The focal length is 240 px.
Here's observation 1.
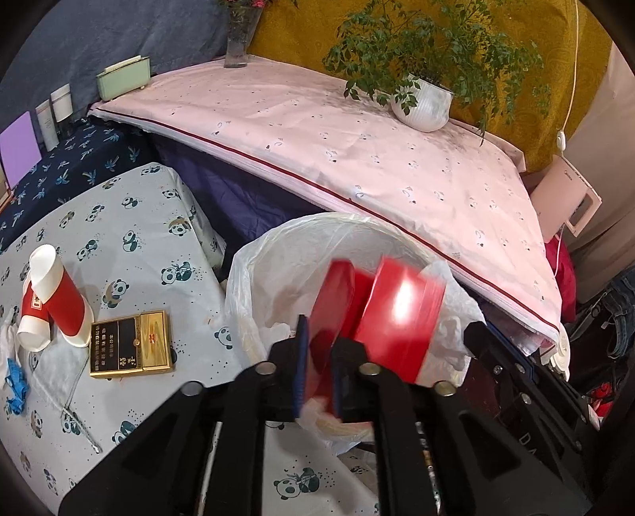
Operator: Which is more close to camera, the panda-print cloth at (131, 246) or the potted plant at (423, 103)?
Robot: the panda-print cloth
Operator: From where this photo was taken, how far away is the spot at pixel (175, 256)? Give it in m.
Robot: about 0.233 m
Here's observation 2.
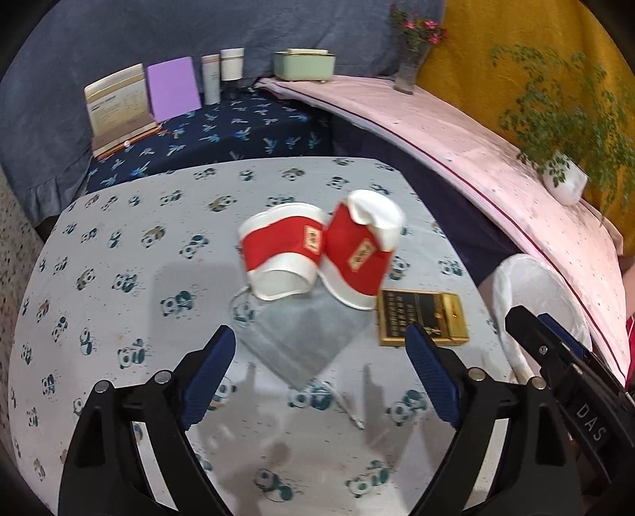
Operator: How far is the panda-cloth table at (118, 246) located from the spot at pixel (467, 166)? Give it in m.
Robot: about 0.572 m
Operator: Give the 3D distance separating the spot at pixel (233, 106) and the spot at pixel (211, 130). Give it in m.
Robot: about 0.216 m
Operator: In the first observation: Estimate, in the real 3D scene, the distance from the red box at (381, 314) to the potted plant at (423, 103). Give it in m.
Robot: about 0.566 m
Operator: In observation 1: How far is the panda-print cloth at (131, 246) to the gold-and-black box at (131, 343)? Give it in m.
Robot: about 0.125 m
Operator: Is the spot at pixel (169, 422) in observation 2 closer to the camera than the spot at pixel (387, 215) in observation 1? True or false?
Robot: true
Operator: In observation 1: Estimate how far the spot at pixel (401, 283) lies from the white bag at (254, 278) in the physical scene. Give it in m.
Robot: about 0.149 m
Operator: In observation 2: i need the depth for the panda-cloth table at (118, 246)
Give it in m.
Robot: about 0.238 m
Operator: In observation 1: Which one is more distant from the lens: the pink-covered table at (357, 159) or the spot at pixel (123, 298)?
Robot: the pink-covered table at (357, 159)
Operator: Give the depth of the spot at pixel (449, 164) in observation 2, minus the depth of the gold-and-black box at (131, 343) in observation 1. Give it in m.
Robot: 0.223 m
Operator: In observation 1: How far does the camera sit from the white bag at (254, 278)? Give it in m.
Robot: about 0.226 m
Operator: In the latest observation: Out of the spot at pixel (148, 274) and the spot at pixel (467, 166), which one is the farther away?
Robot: the spot at pixel (467, 166)
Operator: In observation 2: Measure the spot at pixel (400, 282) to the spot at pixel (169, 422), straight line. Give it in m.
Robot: about 0.237 m
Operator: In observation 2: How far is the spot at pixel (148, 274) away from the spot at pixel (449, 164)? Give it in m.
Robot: about 0.495 m
